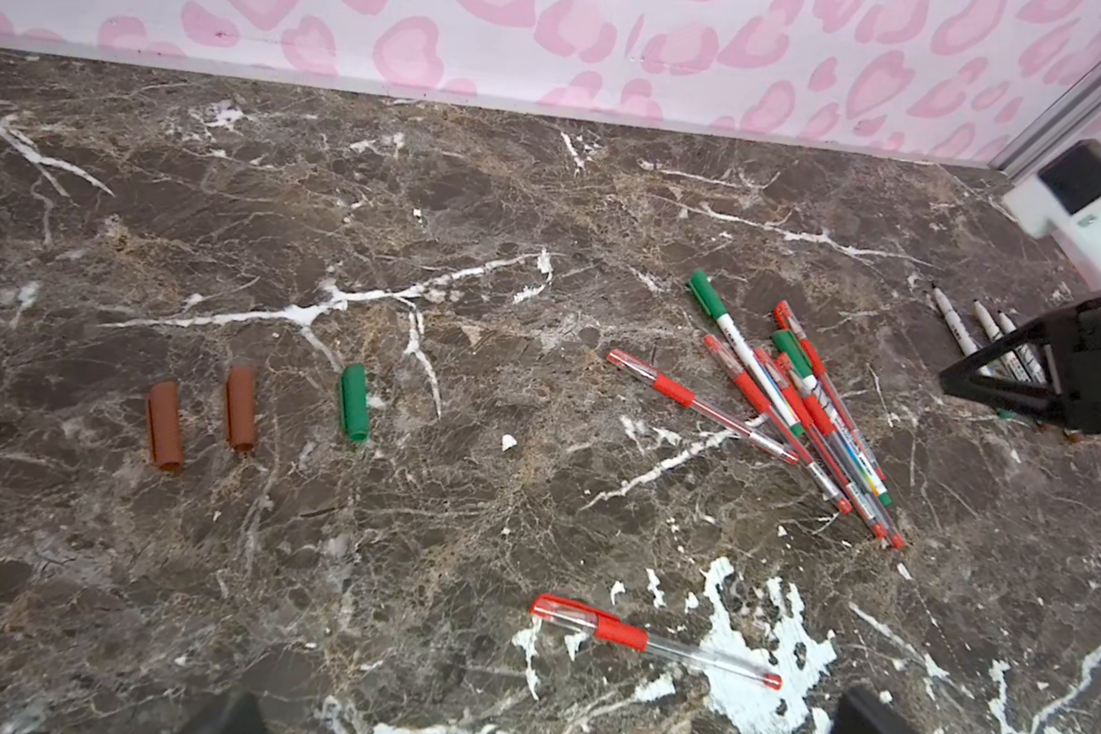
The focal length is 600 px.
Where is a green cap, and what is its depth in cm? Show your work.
Location: (352, 401)
Edges: (350, 364), (356, 442)
Span in the image = √((356 − 350)² + (442 − 364)²) = 78 px
Actual span ≈ 4.3 cm
Distance = focal length × actual span ÷ span in the image = 600 × 4.3 ÷ 78 = 33.1 cm
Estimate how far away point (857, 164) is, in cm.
65.8
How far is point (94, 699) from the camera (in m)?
0.248
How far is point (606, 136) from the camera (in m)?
0.541
